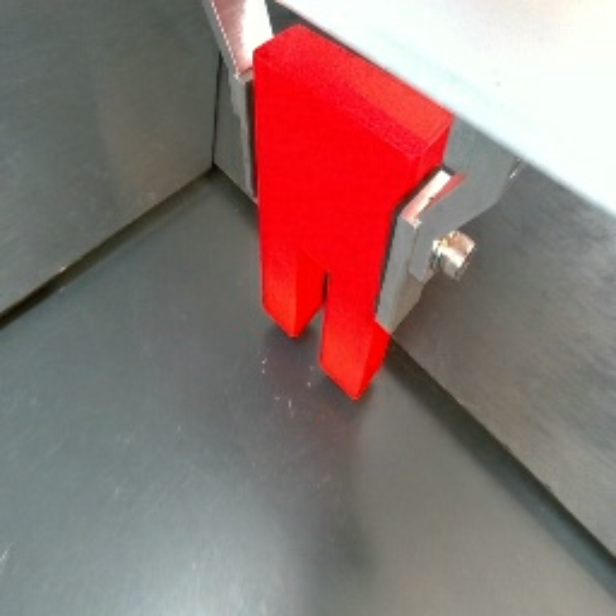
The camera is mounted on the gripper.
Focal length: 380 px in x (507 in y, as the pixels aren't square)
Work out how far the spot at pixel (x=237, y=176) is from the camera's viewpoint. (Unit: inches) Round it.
10 in
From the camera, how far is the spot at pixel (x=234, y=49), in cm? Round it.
13 cm
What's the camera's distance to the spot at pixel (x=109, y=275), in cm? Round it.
22 cm
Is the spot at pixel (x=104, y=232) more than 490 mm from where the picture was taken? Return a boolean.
False
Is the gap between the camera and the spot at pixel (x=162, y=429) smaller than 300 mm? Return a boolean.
True
